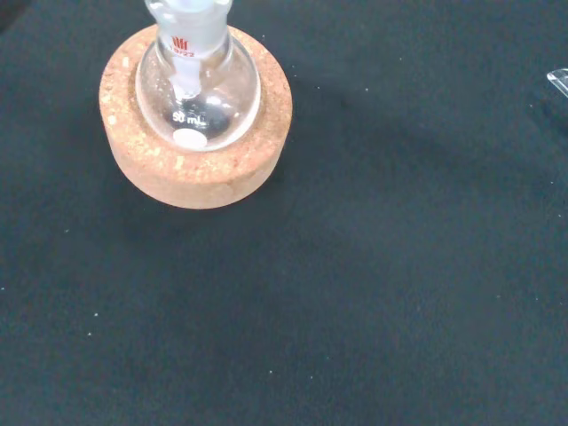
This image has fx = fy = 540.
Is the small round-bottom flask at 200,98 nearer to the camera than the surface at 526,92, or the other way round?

small round-bottom flask at 200,98

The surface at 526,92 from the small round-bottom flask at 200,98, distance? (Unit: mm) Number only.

187

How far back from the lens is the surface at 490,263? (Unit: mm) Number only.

255

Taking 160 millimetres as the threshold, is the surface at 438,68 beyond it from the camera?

yes

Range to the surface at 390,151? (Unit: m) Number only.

0.267

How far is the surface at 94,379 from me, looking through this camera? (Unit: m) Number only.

0.206

